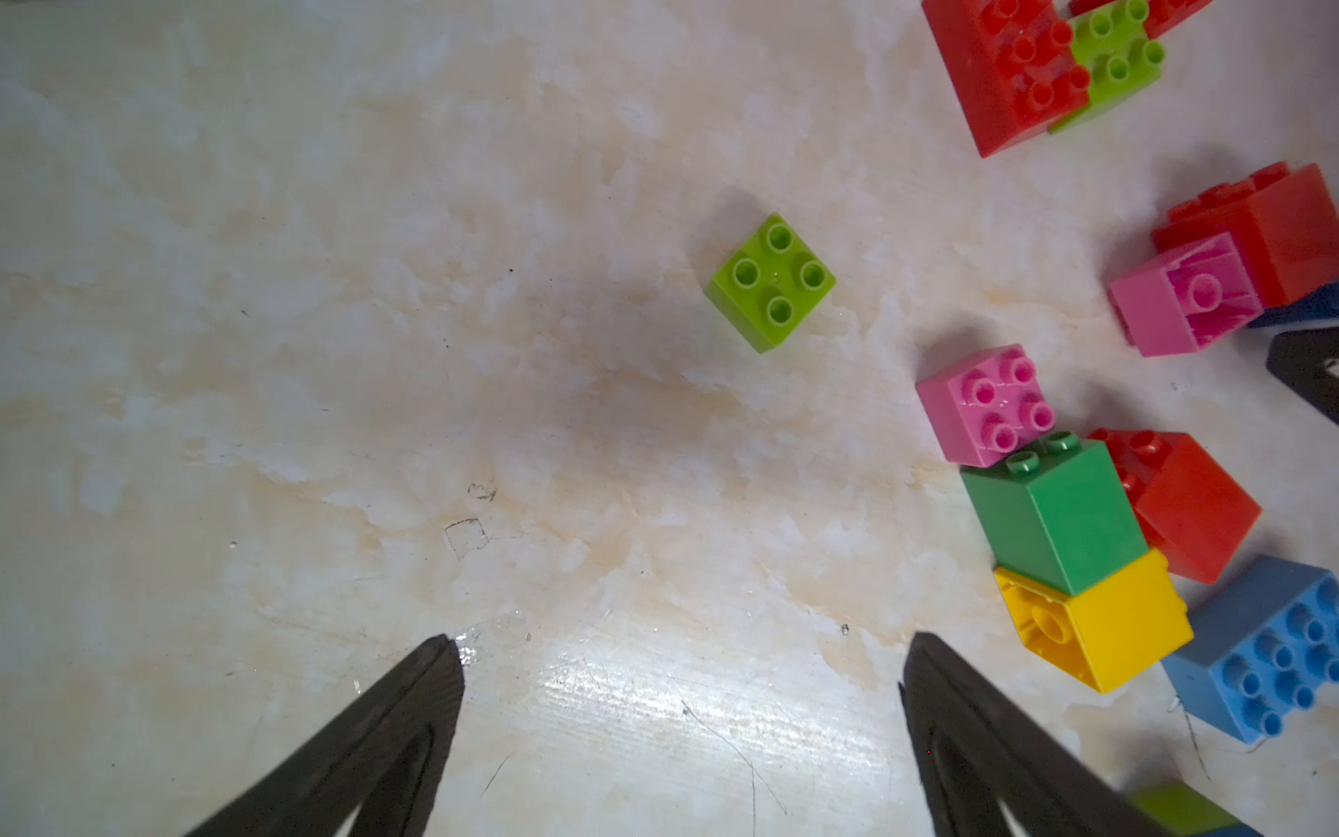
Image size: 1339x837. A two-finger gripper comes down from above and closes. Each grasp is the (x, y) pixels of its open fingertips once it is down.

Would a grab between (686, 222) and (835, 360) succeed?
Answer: Yes

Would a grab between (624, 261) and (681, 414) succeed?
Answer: No

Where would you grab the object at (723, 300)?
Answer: [[711, 345], [815, 236]]

